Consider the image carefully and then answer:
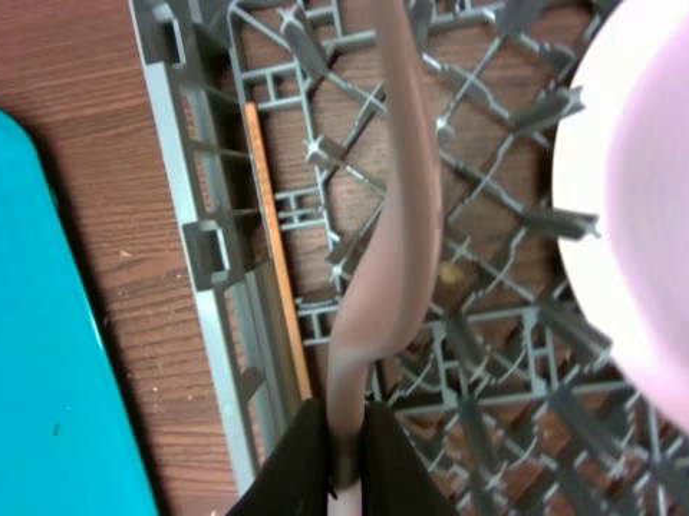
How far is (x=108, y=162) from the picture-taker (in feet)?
0.988

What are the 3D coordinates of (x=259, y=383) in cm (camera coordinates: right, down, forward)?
(-4.2, 6.2, 22.9)

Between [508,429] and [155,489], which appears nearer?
[508,429]

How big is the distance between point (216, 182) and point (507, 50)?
0.180 m

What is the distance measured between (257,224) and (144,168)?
8.6 cm

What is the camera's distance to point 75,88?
0.974 ft

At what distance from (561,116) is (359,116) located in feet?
0.387

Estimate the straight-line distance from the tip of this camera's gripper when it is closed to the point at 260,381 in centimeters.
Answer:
14.4

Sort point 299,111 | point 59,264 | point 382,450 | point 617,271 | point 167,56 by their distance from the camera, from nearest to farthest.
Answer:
point 382,450 < point 167,56 < point 617,271 < point 299,111 < point 59,264

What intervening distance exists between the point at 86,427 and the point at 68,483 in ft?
0.157

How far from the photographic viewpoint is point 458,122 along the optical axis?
0.273 meters

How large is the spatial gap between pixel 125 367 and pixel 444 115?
0.267 meters

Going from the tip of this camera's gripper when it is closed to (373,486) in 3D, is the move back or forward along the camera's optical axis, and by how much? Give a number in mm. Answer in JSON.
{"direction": "back", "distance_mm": 29}

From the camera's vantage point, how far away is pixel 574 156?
235 millimetres

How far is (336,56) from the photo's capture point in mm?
274

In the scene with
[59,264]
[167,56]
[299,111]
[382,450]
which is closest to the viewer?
[382,450]

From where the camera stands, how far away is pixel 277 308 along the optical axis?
265mm

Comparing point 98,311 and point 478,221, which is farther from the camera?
point 98,311

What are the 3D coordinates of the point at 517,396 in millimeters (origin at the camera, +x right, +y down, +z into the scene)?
(103, 82, 277)

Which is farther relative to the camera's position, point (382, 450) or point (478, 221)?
point (478, 221)

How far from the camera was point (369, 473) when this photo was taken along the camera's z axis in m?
0.071

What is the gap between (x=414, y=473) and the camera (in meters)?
0.063

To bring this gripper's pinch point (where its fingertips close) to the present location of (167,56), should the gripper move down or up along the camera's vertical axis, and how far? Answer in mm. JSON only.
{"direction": "up", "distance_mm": 121}

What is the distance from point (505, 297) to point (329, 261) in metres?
0.108

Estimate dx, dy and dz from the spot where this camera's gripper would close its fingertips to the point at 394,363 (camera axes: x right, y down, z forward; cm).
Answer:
(3.2, 3.2, 20.0)

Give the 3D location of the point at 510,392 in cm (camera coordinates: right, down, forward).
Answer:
(9.9, 8.0, 27.9)

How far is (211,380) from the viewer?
31.5 cm
